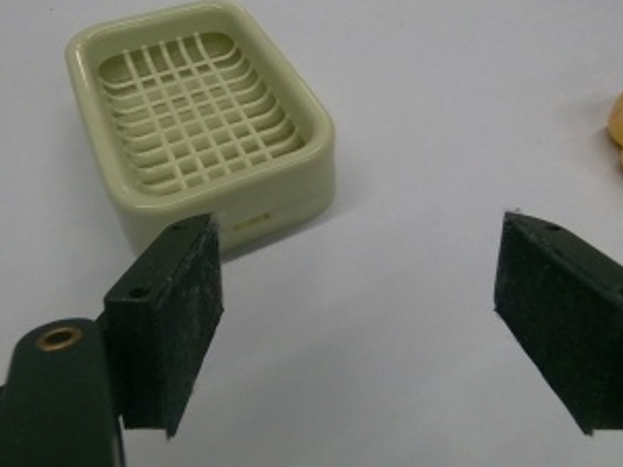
width of the soap dish near [202, 125]: 8.3 centimeters
camera depth of the soap dish near [202, 125]: 18.9 centimeters
